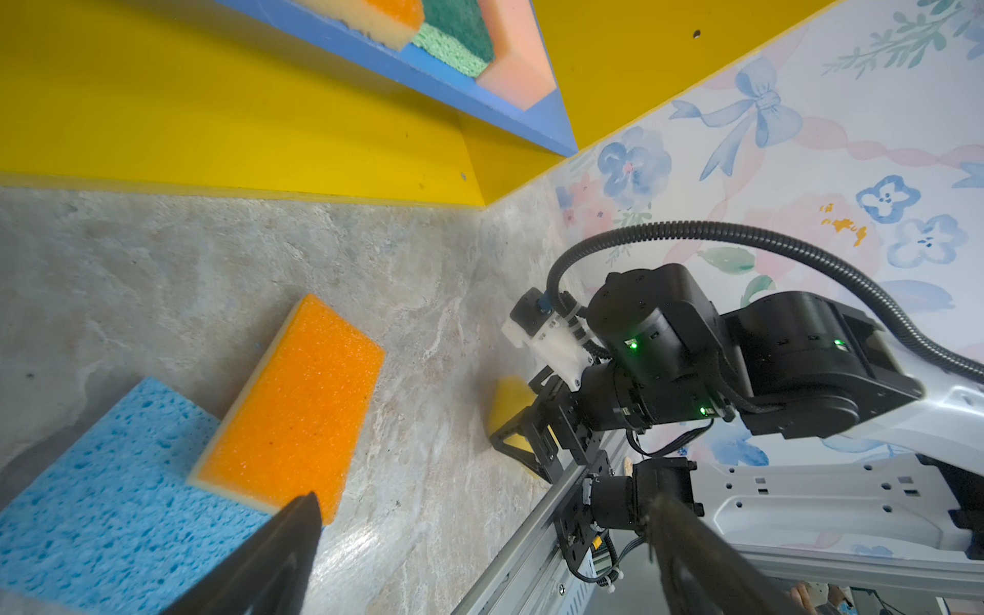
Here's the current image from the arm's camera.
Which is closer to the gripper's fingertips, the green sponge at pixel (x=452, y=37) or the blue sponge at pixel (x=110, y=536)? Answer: blue sponge
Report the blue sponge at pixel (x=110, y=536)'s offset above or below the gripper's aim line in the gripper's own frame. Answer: down by 54 mm
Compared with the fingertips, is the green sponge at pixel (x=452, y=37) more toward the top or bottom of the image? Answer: top
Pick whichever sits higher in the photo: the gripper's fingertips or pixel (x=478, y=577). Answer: the gripper's fingertips
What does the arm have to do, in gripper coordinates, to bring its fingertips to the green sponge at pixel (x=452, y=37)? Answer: left by 13 mm, up by 128 mm and forward by 157 mm
